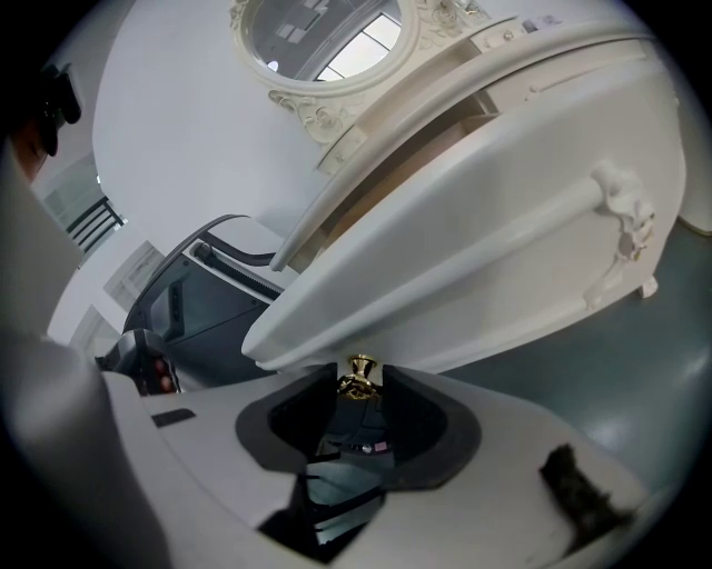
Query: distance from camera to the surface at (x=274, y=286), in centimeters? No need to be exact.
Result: 50
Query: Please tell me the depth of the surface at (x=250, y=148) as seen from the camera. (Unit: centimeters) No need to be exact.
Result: 51
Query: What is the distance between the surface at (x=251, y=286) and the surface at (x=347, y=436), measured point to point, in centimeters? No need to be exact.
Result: 58
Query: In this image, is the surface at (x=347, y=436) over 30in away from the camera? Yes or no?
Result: No
